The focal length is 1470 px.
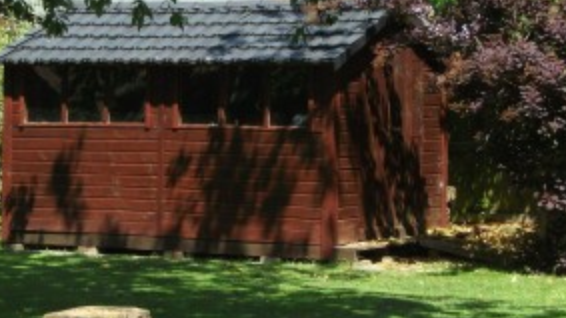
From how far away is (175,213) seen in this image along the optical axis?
1940 cm

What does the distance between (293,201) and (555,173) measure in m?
3.28

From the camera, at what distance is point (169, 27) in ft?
65.7

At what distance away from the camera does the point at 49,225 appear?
20338mm

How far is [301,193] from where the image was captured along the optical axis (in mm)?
18566

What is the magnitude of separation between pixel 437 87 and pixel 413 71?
2.16 ft

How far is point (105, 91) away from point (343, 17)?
3.50m

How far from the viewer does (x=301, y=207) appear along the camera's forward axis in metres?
18.6

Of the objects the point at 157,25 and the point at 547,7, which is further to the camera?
the point at 157,25

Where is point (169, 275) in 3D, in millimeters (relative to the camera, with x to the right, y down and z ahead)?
(-1348, 1371, 17323)

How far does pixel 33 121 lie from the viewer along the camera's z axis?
20532mm

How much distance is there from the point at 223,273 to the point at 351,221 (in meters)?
2.09

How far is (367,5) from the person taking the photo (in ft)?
60.5

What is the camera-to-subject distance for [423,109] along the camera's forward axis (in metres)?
20.7

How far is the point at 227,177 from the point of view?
19.0 meters

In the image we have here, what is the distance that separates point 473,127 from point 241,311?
540 centimetres

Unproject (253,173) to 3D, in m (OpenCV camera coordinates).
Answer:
(-0.39, 0.18, 18.87)

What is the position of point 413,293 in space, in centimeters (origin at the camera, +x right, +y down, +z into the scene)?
(140, 145, 1593)

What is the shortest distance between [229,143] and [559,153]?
4230mm
